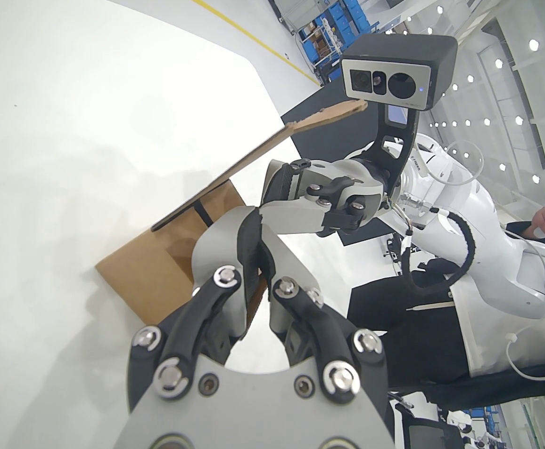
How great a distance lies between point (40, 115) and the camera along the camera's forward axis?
14.4cm

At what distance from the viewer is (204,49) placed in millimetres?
371

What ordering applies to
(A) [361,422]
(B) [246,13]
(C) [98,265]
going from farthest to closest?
(B) [246,13]
(C) [98,265]
(A) [361,422]

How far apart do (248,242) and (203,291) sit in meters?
0.036

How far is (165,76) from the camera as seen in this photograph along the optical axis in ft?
0.888

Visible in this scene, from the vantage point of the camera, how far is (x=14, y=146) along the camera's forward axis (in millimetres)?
125

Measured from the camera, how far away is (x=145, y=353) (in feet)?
0.204

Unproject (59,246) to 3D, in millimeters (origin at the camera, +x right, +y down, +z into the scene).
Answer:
(-137, 14, 130)

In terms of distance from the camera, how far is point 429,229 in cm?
28.8

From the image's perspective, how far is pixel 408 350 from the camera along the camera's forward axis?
2.200 ft

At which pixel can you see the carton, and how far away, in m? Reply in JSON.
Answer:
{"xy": [149, 268], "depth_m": 0.144}

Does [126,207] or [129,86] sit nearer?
[126,207]

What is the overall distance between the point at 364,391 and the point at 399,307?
84.5 cm

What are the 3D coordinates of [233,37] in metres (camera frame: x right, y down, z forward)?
(-0.410, -1.975, 2.301)

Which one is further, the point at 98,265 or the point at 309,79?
the point at 309,79

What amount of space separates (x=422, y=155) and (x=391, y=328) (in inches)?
27.93

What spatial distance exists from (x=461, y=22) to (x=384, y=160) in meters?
7.908

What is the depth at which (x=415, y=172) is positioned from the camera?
0.786ft
